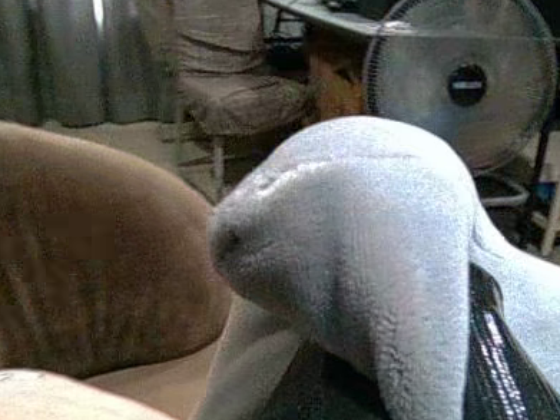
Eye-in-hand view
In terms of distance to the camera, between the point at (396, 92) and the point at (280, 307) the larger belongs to the point at (396, 92).
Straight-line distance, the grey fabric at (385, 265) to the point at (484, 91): 1289 millimetres.
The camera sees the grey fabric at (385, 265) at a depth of 62 millimetres.
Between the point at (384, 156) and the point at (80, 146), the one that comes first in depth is the point at (384, 156).
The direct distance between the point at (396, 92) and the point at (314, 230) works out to 1252 millimetres.
